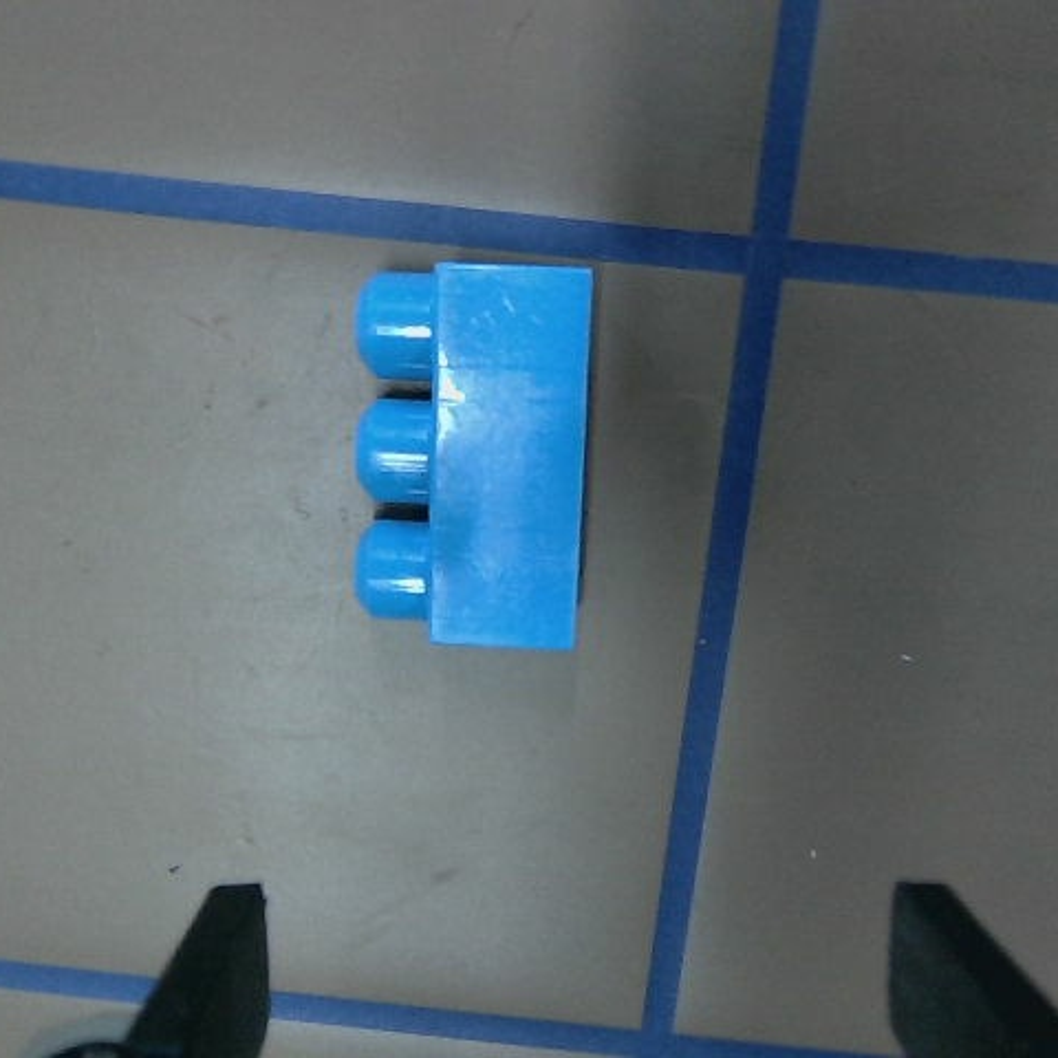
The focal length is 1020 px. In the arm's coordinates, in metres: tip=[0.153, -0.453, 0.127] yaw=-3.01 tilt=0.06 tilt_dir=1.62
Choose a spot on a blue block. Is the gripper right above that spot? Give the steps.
Blue block: pixel (488, 452)
Spot straight below the gripper: (554, 652)
Gap right in the picture: about -0.016 m
Gap up in the picture: about 0.061 m
Picture right, in the arm's axes = (cos(yaw), sin(yaw)) = (cos(-3.01), sin(-3.01)) = (-0.991, -0.131)
Picture up, in the arm's axes = (-sin(yaw), cos(yaw)) = (0.131, -0.991)
Move = gap right * picture right + gap up * picture up = -0.016 * (-0.991, -0.131) + 0.061 * (0.131, -0.991) = (0.024, -0.058) m
Target = tip + move = (0.153, -0.453) + (0.024, -0.058) = (0.177, -0.511) m
Distance to move = sqrt(0.024^2 + (-0.058)^2) = 0.063 m
Lined up (within 0.02 m)? 0.063 >= 0.02, so no
